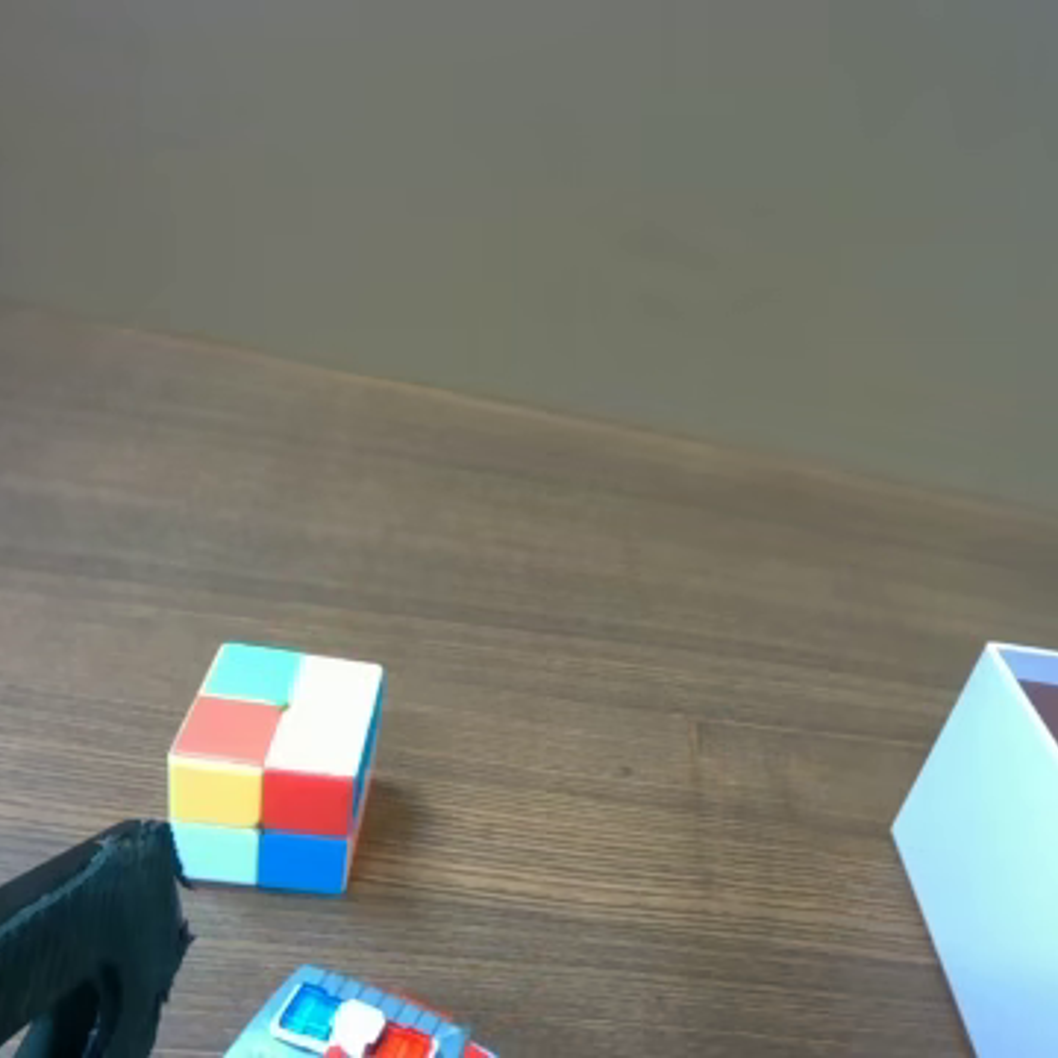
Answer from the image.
### Is the cube at pixel (277, 736) small enough across to fit a 90 mm opening?
yes

### what depth is the cube at pixel (277, 736) at
Answer in mm. Answer in a sentence.
Along the camera's viewing axis, the cube at pixel (277, 736) is 262 mm out.

